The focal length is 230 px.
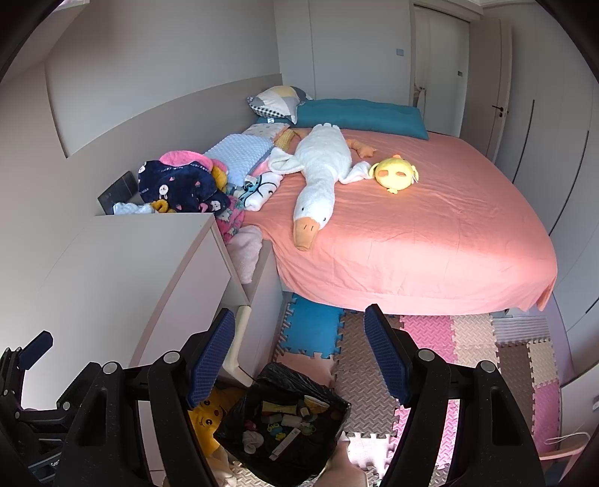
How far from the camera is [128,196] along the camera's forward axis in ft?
2.09

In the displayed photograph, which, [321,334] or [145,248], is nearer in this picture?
[145,248]

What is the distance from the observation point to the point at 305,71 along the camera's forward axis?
6.908ft

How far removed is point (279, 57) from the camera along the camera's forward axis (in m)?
1.98

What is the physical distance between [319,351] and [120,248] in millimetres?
858

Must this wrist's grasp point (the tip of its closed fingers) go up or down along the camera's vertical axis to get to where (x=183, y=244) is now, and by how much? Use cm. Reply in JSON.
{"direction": "up", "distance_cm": 4.9}

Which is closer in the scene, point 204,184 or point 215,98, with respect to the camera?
point 204,184

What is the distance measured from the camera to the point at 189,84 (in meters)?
0.83

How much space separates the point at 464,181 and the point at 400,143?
0.57 m

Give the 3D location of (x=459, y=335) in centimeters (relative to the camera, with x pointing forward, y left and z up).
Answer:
(87.9, -78.7, -41.1)

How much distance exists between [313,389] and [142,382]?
0.75 m

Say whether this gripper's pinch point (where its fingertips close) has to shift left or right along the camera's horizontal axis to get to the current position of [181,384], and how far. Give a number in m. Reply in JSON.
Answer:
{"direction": "left", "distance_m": 0.043}

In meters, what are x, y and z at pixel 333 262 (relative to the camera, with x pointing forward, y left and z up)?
(0.833, -0.124, -0.040)

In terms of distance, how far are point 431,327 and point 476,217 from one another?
0.56m

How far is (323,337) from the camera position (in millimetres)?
991

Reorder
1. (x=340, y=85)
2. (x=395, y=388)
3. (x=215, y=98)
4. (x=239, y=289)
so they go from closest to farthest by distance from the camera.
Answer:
(x=395, y=388), (x=239, y=289), (x=215, y=98), (x=340, y=85)

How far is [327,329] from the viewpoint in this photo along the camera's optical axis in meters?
1.02

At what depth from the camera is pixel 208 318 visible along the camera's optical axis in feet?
1.41

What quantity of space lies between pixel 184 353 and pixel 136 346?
24.6cm

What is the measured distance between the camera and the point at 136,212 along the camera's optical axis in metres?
0.52

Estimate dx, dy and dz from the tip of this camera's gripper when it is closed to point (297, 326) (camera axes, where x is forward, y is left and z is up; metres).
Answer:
(0.907, 0.013, -0.313)

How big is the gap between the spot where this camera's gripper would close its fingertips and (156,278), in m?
0.29

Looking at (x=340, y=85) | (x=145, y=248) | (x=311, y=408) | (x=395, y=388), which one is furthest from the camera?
(x=340, y=85)

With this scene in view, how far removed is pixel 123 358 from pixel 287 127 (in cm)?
166.8

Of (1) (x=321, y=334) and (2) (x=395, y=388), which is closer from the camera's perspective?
(2) (x=395, y=388)

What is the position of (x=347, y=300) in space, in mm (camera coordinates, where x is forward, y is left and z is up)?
(972, -210, -212)

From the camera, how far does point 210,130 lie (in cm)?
110.0
